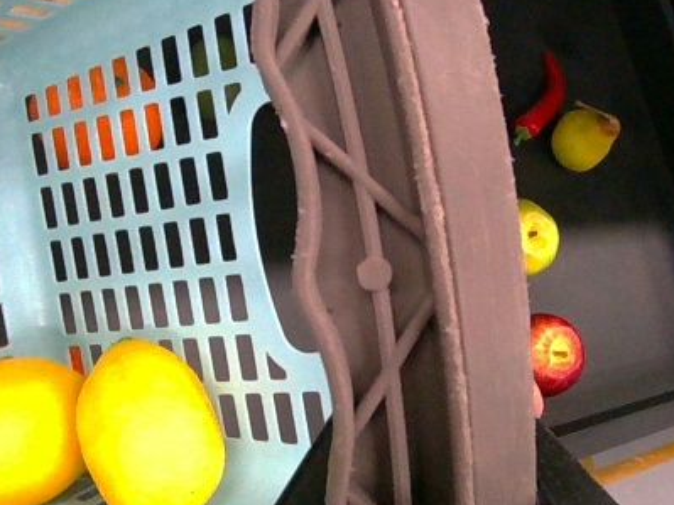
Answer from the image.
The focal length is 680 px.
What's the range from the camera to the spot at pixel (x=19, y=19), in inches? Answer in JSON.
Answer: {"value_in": 11.7}
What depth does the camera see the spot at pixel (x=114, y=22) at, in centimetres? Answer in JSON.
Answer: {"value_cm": 29.6}
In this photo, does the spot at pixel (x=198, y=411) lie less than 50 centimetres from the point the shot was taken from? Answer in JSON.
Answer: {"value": true}
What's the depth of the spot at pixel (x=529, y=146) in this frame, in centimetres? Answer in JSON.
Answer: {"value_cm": 79.2}
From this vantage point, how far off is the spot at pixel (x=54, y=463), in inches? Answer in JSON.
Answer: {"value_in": 11.0}
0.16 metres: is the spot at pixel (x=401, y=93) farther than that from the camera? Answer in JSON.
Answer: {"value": false}
